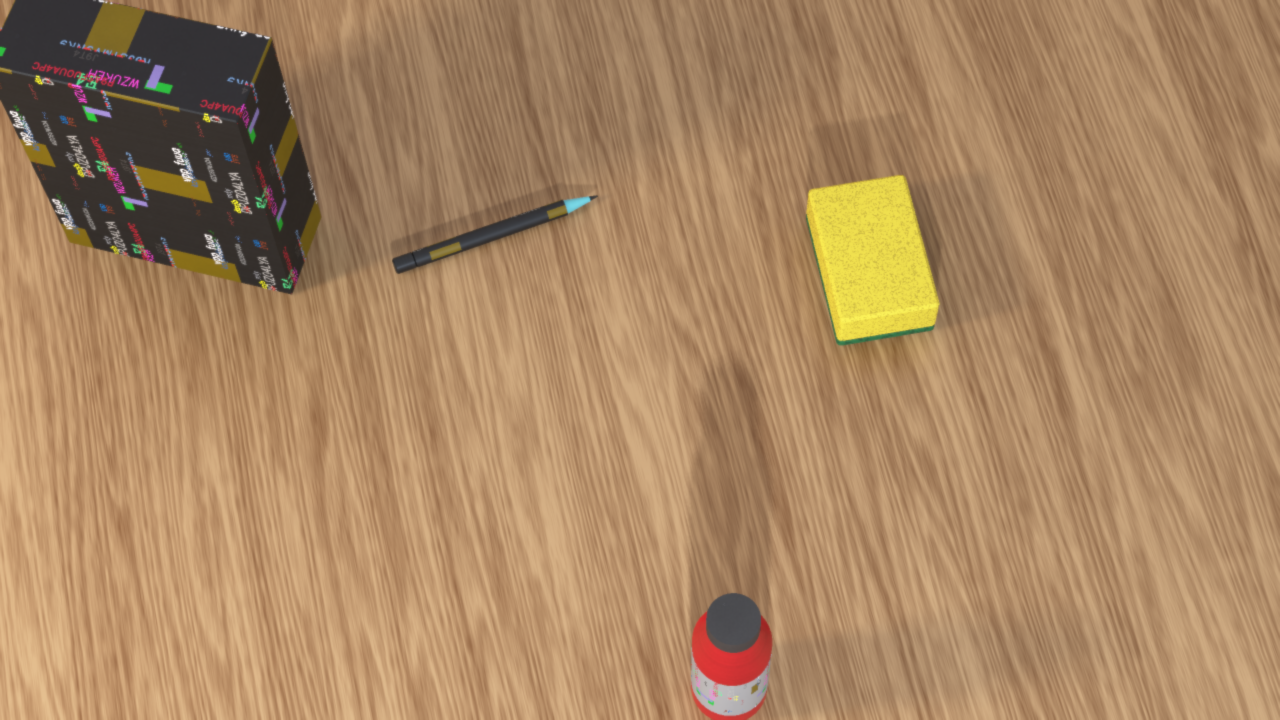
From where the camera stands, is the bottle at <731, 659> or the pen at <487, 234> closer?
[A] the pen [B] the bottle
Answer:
B
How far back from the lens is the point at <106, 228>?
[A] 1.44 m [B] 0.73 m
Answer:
A
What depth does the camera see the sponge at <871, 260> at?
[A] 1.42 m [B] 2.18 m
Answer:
A
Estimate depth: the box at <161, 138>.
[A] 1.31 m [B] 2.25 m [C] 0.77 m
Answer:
A
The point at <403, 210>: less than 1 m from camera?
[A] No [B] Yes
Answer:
A
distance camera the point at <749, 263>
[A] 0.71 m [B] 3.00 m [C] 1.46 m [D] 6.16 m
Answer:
C
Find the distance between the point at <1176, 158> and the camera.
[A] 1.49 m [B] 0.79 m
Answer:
A
